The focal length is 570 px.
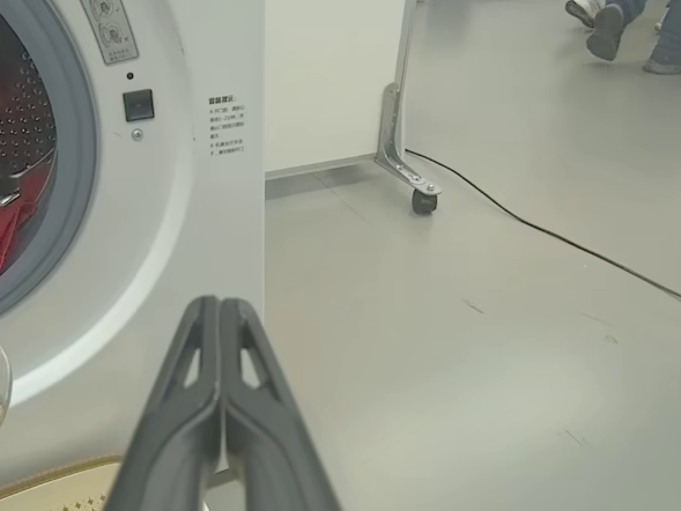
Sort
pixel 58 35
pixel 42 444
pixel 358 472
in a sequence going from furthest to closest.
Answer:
1. pixel 358 472
2. pixel 42 444
3. pixel 58 35

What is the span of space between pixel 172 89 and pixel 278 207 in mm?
908

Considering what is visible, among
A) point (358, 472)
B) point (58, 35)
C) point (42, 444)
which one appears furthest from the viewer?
point (358, 472)

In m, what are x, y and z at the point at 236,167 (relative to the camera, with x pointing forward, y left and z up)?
(0.407, 0.075, 0.065)

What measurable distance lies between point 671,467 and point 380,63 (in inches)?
30.67

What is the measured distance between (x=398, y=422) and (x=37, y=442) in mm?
503

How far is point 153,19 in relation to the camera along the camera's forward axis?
0.33m

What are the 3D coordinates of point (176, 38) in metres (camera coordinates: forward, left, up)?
(0.341, 0.101, 0.137)

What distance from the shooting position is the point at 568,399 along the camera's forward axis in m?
0.93

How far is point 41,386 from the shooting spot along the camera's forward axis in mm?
410

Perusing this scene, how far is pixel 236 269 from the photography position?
454 millimetres

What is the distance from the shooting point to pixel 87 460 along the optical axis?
48.7 cm

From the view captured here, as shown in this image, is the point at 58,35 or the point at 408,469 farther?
the point at 408,469

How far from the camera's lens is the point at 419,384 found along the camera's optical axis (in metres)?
0.89

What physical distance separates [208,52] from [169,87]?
0.113 feet

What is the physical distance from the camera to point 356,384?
0.86 metres

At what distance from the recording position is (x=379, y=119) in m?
1.18

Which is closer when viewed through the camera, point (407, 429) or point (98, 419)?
point (98, 419)

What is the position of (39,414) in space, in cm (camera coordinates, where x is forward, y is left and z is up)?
(42.8, 24.5, -13.3)

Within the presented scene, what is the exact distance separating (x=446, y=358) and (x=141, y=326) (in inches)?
24.26

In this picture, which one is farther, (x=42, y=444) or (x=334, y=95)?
(x=334, y=95)

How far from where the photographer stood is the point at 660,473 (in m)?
0.83
